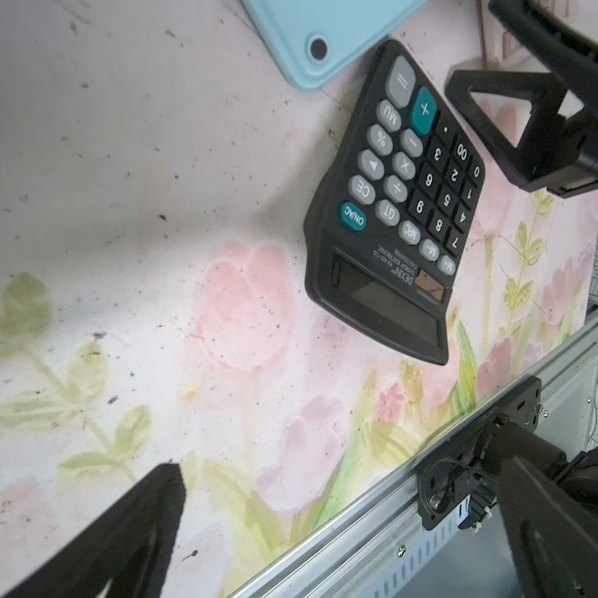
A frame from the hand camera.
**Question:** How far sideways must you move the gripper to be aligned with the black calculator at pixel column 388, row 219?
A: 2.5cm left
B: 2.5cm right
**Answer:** B

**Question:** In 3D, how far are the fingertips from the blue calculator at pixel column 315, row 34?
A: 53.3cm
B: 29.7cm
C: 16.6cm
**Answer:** C

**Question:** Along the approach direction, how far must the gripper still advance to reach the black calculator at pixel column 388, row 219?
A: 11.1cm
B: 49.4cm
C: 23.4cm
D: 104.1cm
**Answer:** A

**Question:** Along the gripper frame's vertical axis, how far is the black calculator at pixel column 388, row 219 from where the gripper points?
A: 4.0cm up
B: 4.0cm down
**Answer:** A

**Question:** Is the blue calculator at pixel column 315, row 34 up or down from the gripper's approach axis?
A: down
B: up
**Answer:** B

